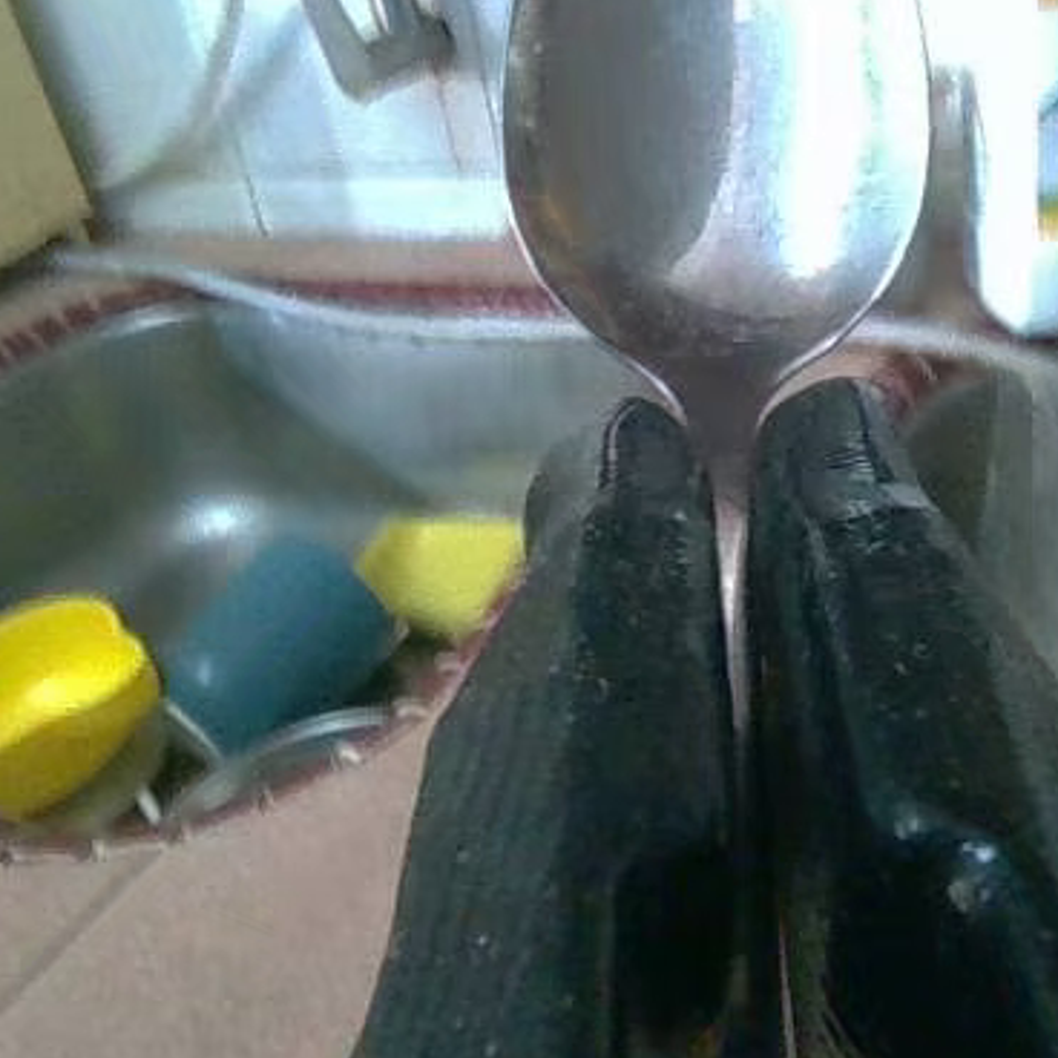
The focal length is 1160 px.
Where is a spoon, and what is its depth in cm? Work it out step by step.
Location: (714, 41)
Endpoints: (504, 94), (927, 94)
Size in the image = 927 − 504 = 423 px
Physical size ≈ 4.2 cm
Depth = focal length × physical size / size in the image = 1160 × 4.2 / 423 = 11.5 cm
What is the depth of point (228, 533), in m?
0.683
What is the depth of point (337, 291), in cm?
61.8
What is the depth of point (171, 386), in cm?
66.0
